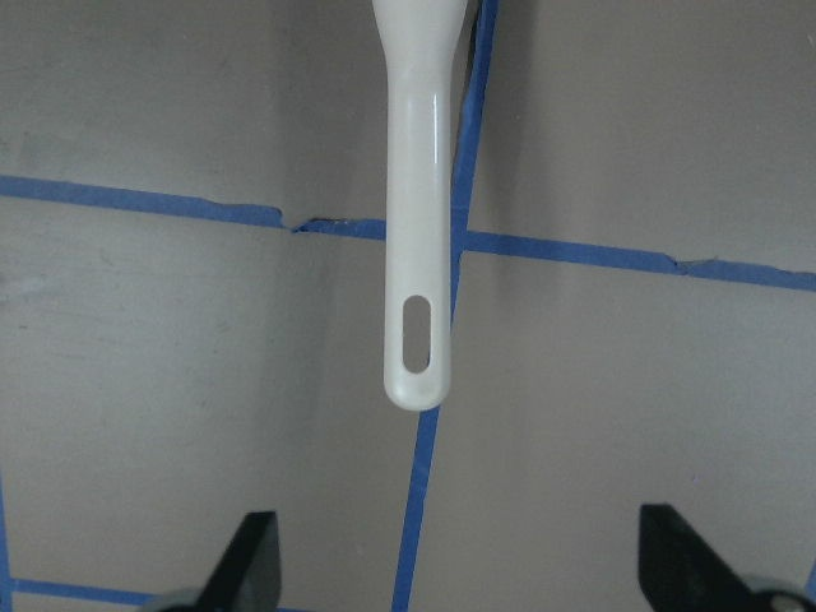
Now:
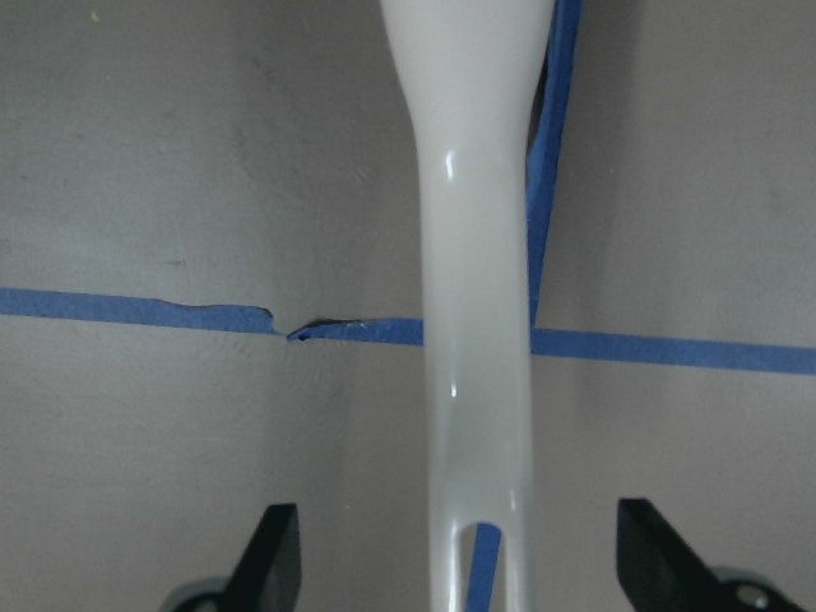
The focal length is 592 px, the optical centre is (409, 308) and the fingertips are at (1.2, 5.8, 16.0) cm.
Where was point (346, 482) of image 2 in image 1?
[327, 349]
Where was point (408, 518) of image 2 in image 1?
[372, 381]
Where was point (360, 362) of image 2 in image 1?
[342, 251]
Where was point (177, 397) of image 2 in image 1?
[207, 274]
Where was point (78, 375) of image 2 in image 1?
[135, 255]
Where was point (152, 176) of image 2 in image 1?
[207, 108]
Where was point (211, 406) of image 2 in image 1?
[231, 282]
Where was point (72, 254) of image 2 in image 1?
[142, 161]
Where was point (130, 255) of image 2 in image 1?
[184, 164]
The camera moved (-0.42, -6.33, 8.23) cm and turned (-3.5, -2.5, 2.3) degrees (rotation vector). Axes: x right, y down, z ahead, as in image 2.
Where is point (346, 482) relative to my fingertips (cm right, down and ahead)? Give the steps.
Same point in image 1: (327, 349)
Lens distortion: small
With the camera's turn undone = (327, 349) rotated by (3.5, 2.5, -2.3) degrees = (354, 315)
Shift in y = 315 − 482 = -167 px
Pixels from centre = 315 − 308 = 7 px
Depth = (focal length × move down − pixels from centre × move ahead) ÷ shift = (592 × (-6.33) − 7 × 8.23) ÷ (-167) = (-3747.36 − 57.61) ÷ (-167) = -3804.97 ÷ (-167) = 22.8 cm
Right of the camera = (x − centre x) × depth ÷ focal length = (346 − 409) × 22.8 ÷ 592 = -2.4 cm
Down from the camera = (y − centre y) × depth ÷ focal length = (482 − 308) × 22.8 ÷ 592 = 6.7 cm
From the fingertips = (right, down, depth) − fingertips = (-2.4, 6.7, 22.8) − (1.2, 5.8, 16.0) = (-3.6, 0.9, 6.8) cm
Between the fingers? no
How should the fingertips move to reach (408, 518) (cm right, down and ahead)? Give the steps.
Same point in image 1: (372, 381)
Lens distortion: small
With the camera's turn undone = (372, 381) rotated by (3.5, 2.5, -2.3) degrees = (400, 345)
Shift in y = 345 − 518 = -173 px
Pixels from centre = 345 − 308 = 37 px
Depth = (focal length × move down − pixels from centre × move ahead) ÷ shift = (592 × (-6.33) − 37 × 8.23) ÷ (-173) = (-3747.36 − 304.51) ÷ (-173) = -4051.87 ÷ (-173) = 23.4 cm
Right of the camera = (x − centre x) × depth ÷ focal length = (408 − 409) × 23.4 ÷ 592 = 0.0 cm
Down from the camera = (y − centre y) × depth ÷ focal length = (518 − 308) × 23.4 ÷ 592 = 8.3 cm
From the fingertips = (right, down, depth) − fingertips = (0.0, 8.3, 23.4) − (1.2, 5.8, 16.0) = (-1.2, 2.5, 7.4) cm
Between the fingers? no
